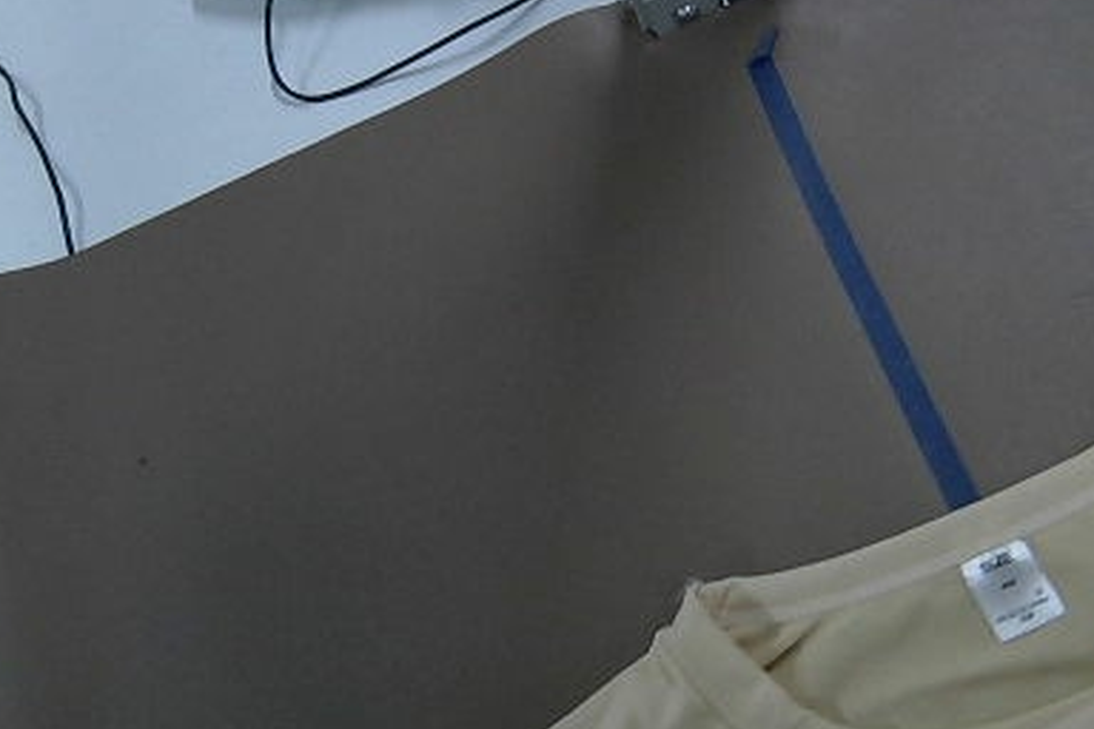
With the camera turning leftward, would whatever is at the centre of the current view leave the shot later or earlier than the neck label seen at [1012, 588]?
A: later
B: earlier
A
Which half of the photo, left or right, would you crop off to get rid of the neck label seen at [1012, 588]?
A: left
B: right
B
